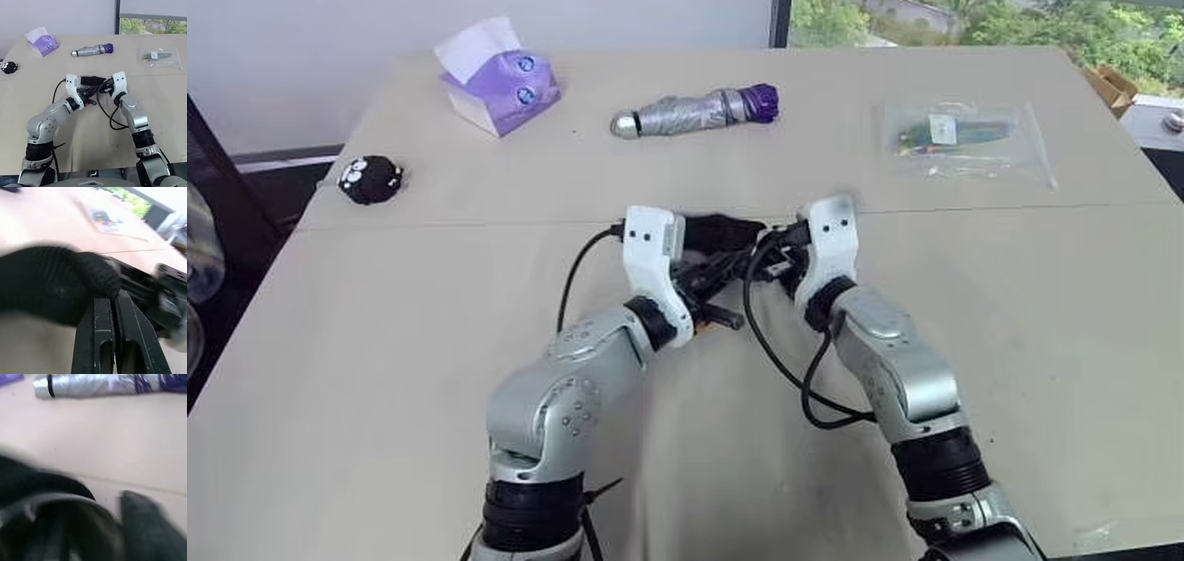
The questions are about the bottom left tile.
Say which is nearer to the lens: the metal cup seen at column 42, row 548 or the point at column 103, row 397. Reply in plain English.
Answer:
Of the metal cup seen at column 42, row 548 and the point at column 103, row 397, the one in front from the camera's view is the metal cup seen at column 42, row 548.
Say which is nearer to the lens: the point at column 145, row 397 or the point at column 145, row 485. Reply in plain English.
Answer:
Of the point at column 145, row 397 and the point at column 145, row 485, the one in front from the camera's view is the point at column 145, row 485.
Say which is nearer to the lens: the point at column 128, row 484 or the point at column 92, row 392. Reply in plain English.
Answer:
Of the point at column 128, row 484 and the point at column 92, row 392, the one in front from the camera's view is the point at column 128, row 484.
